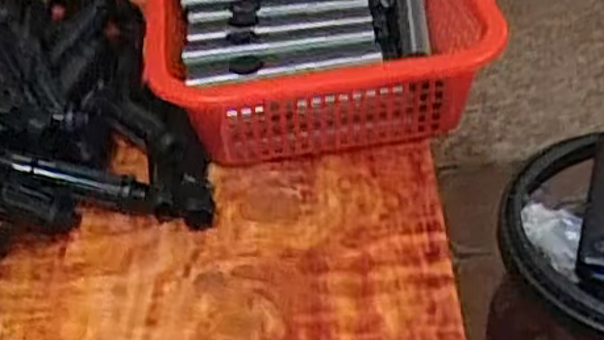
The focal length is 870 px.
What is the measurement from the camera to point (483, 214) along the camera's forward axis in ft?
5.000

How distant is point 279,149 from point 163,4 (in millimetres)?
142

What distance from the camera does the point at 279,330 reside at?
536 mm

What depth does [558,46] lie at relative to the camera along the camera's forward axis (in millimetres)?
1810

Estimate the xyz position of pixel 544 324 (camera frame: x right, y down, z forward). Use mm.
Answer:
(198, 126, 710)

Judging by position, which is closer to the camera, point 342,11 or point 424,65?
point 424,65

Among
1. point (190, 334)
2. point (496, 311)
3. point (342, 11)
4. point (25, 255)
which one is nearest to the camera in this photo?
point (190, 334)

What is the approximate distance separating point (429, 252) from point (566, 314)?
12.2 cm

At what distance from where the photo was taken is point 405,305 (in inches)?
21.21

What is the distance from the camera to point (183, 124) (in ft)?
2.097

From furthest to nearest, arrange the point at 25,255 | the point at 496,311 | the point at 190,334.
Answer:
the point at 496,311, the point at 25,255, the point at 190,334

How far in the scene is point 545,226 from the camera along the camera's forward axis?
2.200ft

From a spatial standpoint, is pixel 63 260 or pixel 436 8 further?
pixel 436 8

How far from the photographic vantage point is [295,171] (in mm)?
635

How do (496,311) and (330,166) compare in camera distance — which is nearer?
(330,166)

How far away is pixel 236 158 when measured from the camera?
0.643m

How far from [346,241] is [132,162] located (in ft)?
0.610

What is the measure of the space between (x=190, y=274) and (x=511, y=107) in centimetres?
121.1

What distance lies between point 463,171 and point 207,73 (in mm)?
1064

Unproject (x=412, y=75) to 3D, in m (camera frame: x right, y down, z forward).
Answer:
(0.075, -0.064, 0.588)

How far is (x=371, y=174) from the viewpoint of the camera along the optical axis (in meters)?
0.633

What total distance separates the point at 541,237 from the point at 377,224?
150 millimetres

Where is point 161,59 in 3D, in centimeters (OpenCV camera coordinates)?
(-9.7, -7.6, 59.7)
